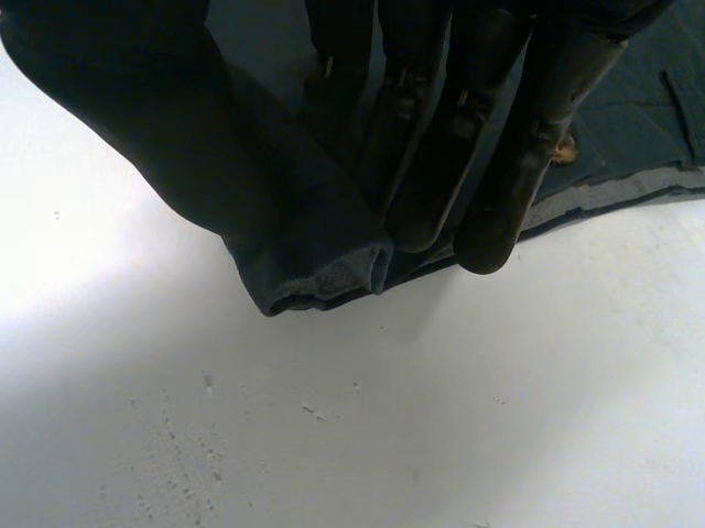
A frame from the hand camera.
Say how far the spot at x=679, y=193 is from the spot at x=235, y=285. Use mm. 216
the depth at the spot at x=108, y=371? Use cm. 12.4
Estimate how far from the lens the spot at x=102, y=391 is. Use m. 0.121
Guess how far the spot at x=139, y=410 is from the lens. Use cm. 12.2
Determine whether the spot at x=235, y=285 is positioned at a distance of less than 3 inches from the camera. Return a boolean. false
